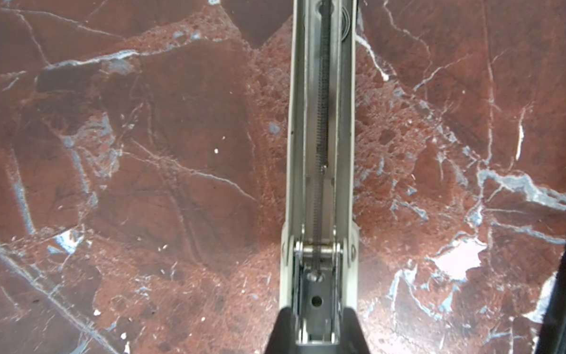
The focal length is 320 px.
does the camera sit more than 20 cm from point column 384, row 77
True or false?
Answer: False.
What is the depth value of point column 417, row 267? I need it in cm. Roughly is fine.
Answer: 14 cm.
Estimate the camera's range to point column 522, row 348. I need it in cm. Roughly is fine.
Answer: 13 cm.
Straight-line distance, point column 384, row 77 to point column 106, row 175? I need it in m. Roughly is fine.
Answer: 0.13 m.
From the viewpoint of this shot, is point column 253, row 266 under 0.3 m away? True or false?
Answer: True.
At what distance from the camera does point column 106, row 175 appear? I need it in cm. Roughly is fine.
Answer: 15 cm.
